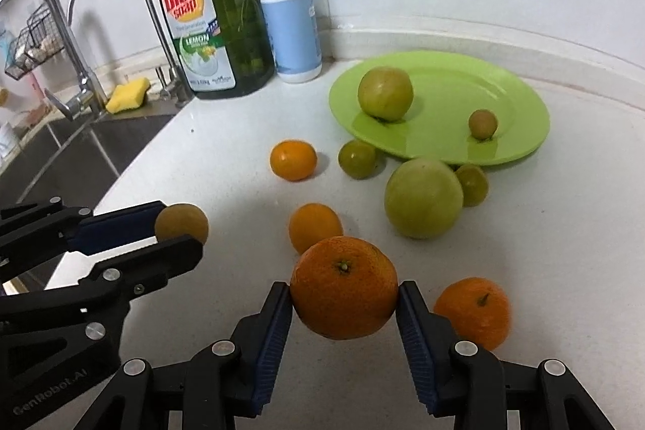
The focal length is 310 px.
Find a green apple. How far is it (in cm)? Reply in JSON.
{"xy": [385, 95], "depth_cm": 24.7}
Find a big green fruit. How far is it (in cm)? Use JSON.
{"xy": [423, 197], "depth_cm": 17.1}
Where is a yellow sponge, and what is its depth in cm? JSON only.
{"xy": [127, 96], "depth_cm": 43.8}
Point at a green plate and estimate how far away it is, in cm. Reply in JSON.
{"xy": [516, 96], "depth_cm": 27.9}
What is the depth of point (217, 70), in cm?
32.7
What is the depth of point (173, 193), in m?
0.252
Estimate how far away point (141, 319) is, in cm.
17.1
